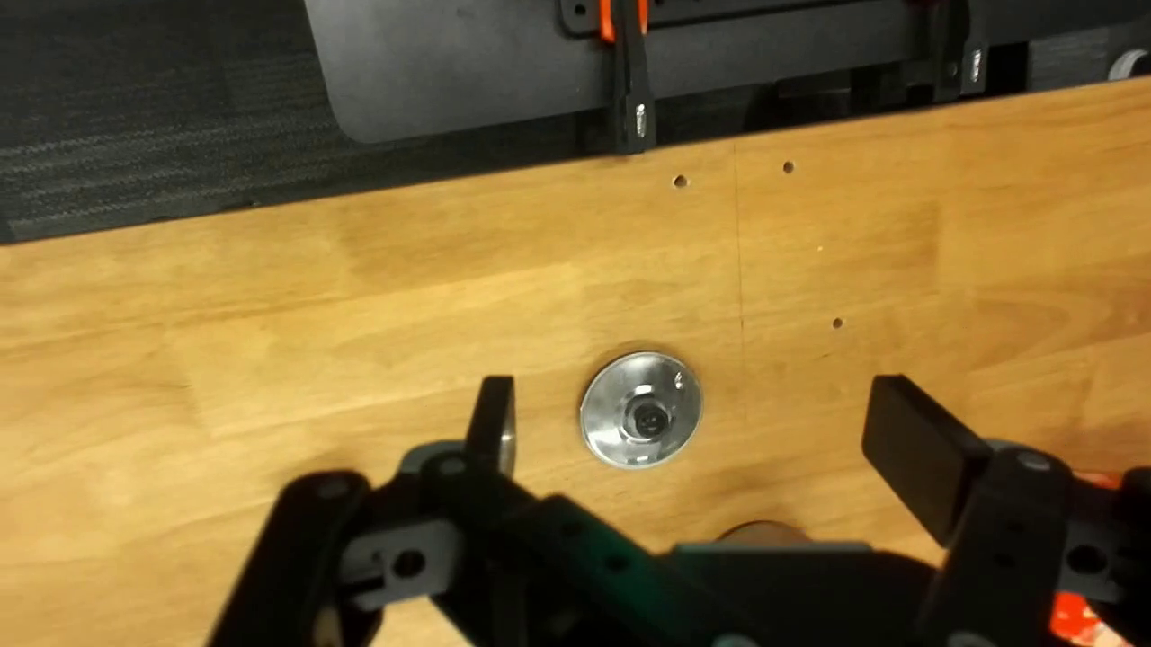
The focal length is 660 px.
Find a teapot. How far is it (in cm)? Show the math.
Location: (764, 533)
Opposite edges: (721, 533), (806, 533)
Span in pixels = 806 - 721 = 85 px
Real span ~ 7.1 cm
Distance = focal length * real span / span in pixels = 660 * 7.1 / 85 = 55.1 cm
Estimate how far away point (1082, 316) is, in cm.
55.5
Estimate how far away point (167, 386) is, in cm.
44.2
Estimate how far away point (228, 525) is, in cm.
47.5
